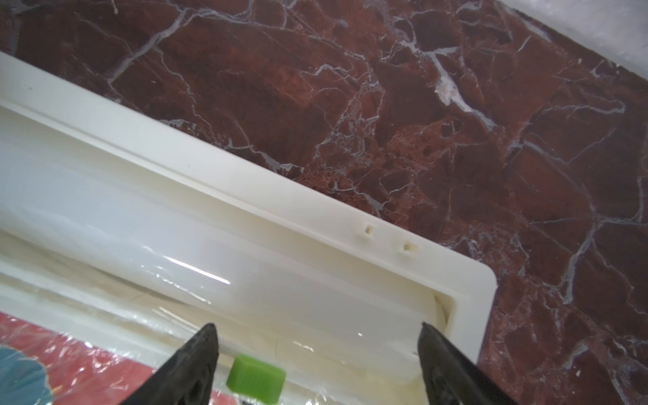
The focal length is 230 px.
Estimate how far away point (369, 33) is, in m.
0.200
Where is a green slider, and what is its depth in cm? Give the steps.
Position in the image: (255, 378)
Edges: (230, 370), (281, 389)
Apparent span = √((281 − 230)² + (389 − 370)²) = 54 px
Physical span ≈ 2.2 cm
Distance from the camera = focal length × physical span ÷ apparent span = 230 × 2.2 ÷ 54 = 9.4 cm
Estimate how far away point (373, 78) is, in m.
0.197
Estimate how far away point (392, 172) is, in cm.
19.3
